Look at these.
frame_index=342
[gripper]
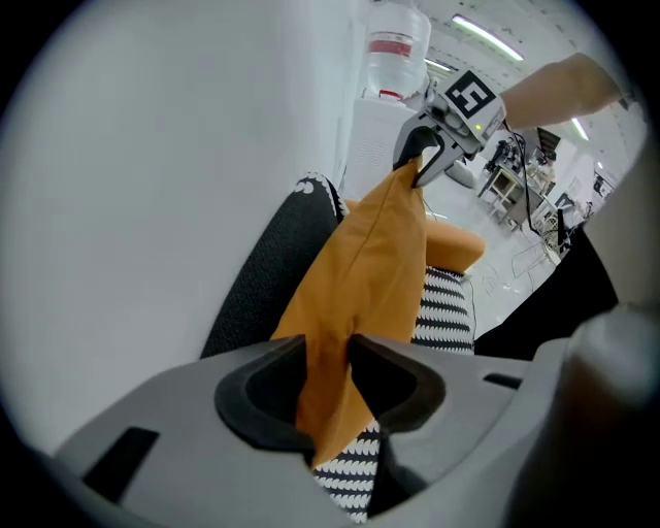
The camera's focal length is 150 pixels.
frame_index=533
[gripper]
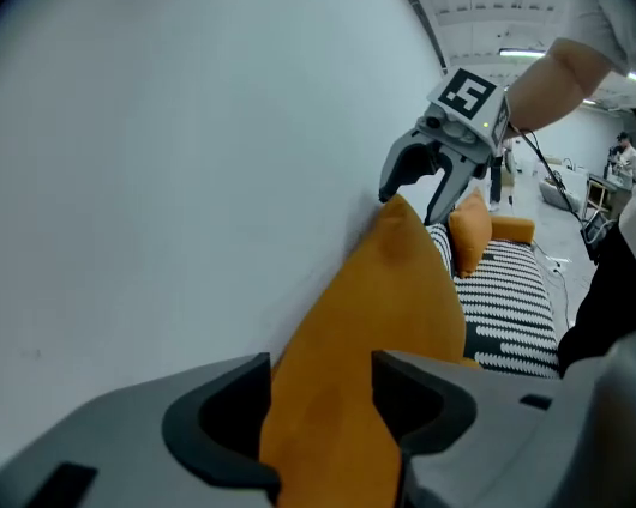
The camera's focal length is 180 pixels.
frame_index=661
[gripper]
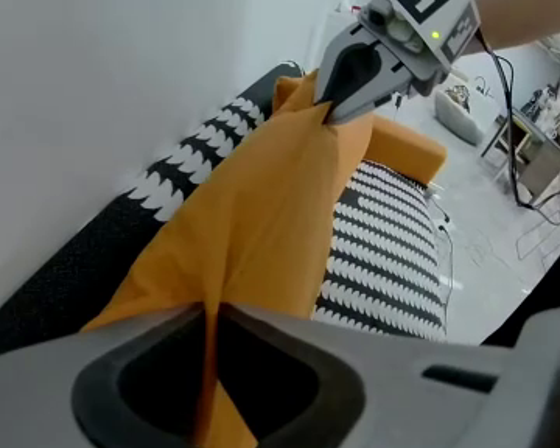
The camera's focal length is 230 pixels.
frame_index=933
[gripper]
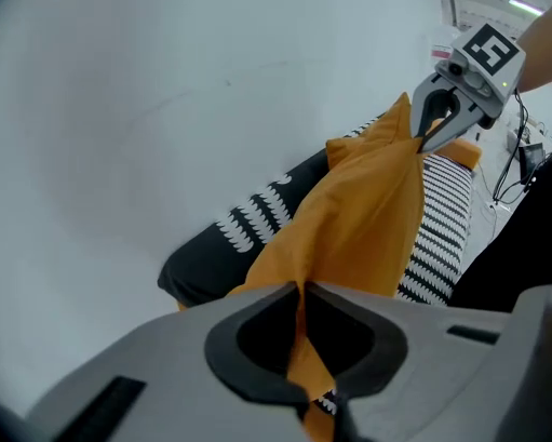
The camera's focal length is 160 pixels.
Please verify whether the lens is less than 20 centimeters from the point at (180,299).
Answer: no
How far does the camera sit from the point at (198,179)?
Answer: That's 33.9 centimeters.
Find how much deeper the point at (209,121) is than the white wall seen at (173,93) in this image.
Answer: Close to 7.1 centimeters.
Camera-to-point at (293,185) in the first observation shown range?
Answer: Roughly 30.0 centimeters from the viewpoint.
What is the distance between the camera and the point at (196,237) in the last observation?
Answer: That's 40.0 centimeters.
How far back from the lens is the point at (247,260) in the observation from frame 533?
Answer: 15.4 centimeters.
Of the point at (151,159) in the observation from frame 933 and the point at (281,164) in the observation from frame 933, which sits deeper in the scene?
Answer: The point at (281,164) in the observation from frame 933 sits farther back.
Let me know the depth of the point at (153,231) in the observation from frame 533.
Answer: 9.9 centimeters.
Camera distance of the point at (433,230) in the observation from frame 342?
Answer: It's about 47.2 centimeters away.
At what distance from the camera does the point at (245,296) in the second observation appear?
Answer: Estimated at 15.4 centimeters.
